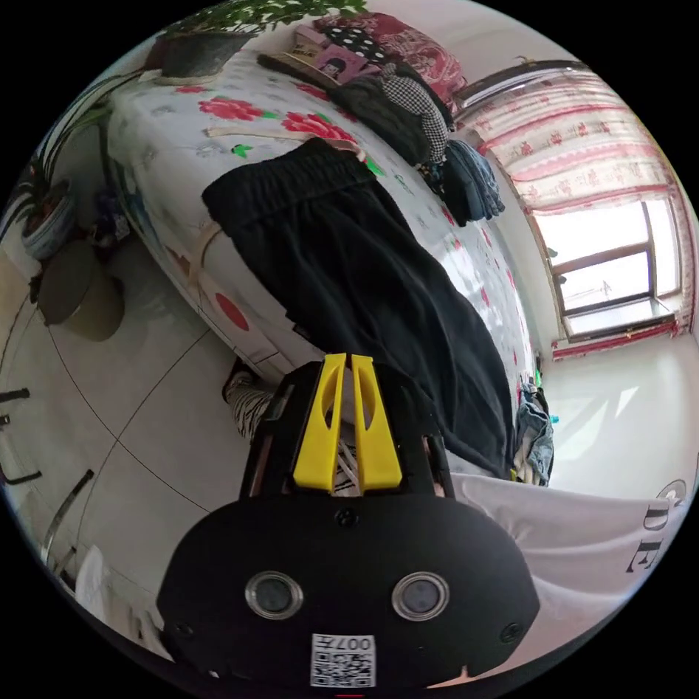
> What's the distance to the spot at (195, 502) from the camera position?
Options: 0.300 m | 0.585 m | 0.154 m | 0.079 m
0.585 m
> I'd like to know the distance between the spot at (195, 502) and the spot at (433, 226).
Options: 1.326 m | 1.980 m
1.326 m
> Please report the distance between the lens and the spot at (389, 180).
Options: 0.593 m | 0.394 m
0.394 m
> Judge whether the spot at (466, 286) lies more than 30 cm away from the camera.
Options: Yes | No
Yes
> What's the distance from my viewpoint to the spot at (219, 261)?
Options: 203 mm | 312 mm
203 mm
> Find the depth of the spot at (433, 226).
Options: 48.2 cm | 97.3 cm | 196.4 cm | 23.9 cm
48.2 cm
